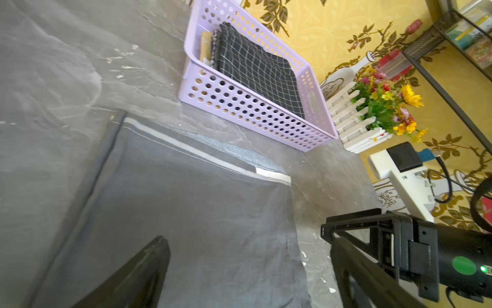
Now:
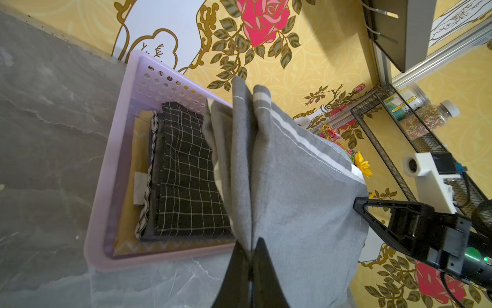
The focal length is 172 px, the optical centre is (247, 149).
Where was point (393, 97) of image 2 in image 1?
[457, 24]
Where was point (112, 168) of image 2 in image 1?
[195, 24]
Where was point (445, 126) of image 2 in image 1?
out of view
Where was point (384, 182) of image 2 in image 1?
[445, 128]
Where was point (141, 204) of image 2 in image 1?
hidden
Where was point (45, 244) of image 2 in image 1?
[157, 80]
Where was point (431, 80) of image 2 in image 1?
out of view
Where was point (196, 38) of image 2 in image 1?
out of view
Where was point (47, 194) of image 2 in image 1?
[156, 58]
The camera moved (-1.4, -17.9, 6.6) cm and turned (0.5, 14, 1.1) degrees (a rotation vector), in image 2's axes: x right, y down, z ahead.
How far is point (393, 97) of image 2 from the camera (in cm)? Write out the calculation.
Same point in image 1: (457, 24)
Lens distortion: small, but non-square pixels can throw off triangulation
Depth ≈ 54.4 cm
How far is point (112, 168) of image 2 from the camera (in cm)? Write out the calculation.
Same point in image 1: (195, 24)
Lens distortion: small, but non-square pixels can throw off triangulation
Depth ≈ 15.4 cm
